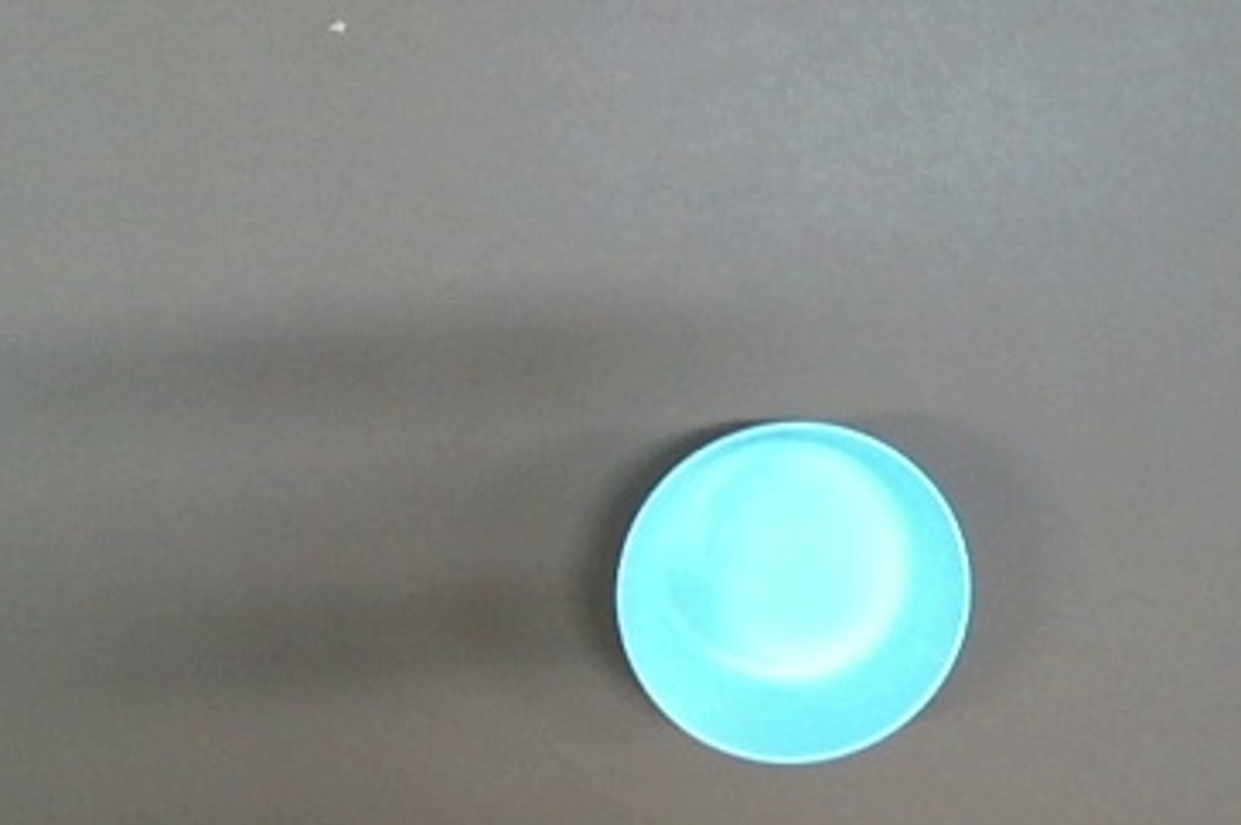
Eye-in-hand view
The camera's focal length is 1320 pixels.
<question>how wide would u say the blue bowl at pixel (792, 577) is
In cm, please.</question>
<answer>12.4 centimetres</answer>
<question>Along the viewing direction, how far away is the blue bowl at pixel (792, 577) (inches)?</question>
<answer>19.2 inches</answer>
